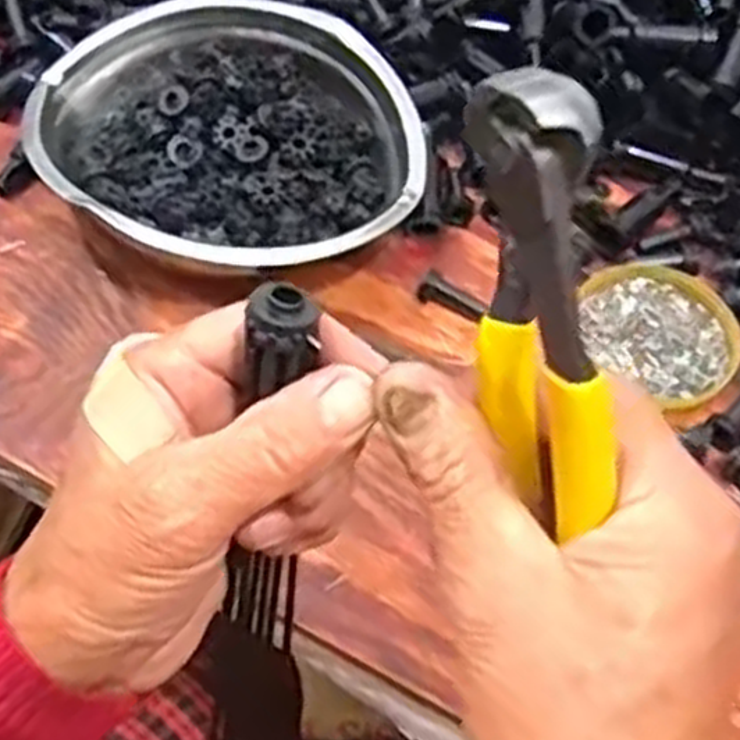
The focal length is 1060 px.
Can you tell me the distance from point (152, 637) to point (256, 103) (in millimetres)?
393

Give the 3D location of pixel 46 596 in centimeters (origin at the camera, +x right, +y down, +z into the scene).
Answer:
(-8.4, 5.9, 27.3)

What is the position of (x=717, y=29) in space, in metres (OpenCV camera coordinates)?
(0.199, -0.197, 0.621)

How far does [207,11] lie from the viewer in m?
0.62

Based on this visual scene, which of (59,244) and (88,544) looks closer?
(88,544)

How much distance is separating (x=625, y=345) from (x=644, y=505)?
33.7 cm

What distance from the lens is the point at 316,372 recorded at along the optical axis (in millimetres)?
270

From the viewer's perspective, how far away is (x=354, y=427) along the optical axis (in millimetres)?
269

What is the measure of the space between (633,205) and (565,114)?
1.378 feet

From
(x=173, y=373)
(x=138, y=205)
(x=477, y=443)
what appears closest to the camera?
(x=477, y=443)

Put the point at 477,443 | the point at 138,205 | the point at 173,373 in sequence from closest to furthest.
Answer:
the point at 477,443
the point at 173,373
the point at 138,205

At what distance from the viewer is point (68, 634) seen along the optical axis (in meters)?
0.27

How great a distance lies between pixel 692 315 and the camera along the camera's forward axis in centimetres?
57.6

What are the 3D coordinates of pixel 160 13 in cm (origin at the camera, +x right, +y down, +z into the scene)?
(-12.6, -21.6, 61.7)

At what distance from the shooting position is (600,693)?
23.0 centimetres

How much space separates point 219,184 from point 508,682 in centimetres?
41.0

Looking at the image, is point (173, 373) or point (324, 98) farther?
point (324, 98)

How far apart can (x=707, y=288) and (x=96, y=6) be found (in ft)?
1.35

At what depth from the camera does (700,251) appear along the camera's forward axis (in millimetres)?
595

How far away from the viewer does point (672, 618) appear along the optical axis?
23.4 cm

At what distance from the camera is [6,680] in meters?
0.28

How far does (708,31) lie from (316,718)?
80.8 cm

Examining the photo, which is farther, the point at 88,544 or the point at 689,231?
the point at 689,231
